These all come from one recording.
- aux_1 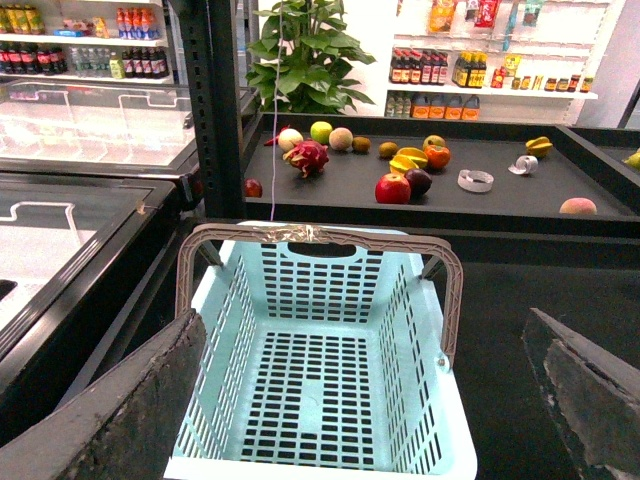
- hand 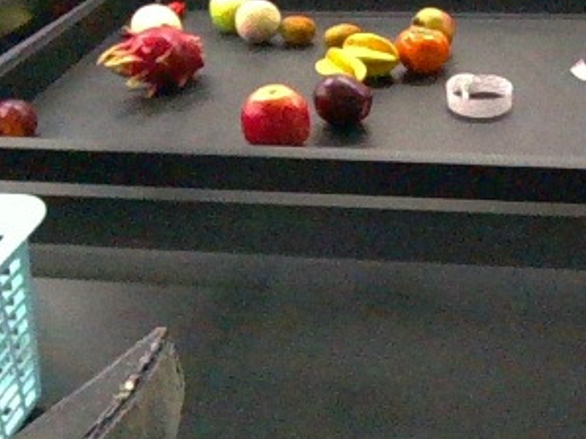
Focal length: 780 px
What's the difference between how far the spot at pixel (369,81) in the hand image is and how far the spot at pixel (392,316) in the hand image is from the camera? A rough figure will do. 0.46 m
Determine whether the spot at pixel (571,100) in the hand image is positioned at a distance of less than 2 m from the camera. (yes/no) Yes
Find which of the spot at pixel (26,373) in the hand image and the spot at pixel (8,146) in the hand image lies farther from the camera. The spot at pixel (8,146) in the hand image
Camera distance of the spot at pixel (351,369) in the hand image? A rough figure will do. 0.71 m
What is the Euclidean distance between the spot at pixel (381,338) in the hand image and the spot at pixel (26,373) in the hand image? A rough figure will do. 0.30 m
